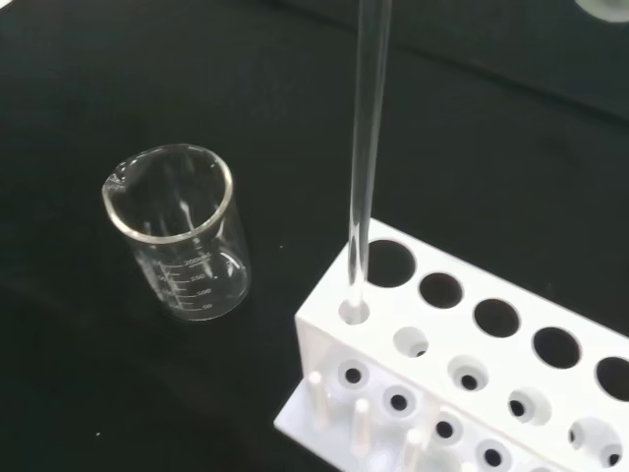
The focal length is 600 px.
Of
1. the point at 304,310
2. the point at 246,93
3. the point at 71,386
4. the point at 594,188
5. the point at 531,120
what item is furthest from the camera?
the point at 246,93

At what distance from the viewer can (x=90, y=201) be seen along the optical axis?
1.484ft

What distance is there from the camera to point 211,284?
0.358 meters

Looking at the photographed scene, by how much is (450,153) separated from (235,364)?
231 mm

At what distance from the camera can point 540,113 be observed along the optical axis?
48.7 centimetres

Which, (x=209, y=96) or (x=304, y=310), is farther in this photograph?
(x=209, y=96)

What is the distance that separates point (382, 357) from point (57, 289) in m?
0.245

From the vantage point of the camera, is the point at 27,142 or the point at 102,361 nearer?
the point at 102,361

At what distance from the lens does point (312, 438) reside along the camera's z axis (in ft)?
1.119

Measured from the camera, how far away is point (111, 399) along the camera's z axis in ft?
1.190

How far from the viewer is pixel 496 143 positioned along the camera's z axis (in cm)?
47.1

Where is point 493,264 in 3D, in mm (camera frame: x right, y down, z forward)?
(119, 18, 407)

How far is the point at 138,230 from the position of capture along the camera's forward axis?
351 millimetres

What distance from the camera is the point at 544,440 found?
25.6 centimetres

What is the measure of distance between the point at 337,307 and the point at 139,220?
0.139m

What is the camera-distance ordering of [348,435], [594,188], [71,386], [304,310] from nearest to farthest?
[304,310], [348,435], [71,386], [594,188]

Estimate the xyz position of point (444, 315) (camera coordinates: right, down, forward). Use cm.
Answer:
(6.1, 3.8, 28.8)

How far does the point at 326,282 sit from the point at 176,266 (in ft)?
0.289

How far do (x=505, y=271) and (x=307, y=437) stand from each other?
17.1 cm

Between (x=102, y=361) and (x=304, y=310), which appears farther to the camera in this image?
(x=102, y=361)

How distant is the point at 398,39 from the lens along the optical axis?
0.549 metres

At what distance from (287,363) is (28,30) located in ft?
1.407

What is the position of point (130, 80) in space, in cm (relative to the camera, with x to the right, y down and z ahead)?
(-16.4, -13.8, 53.1)
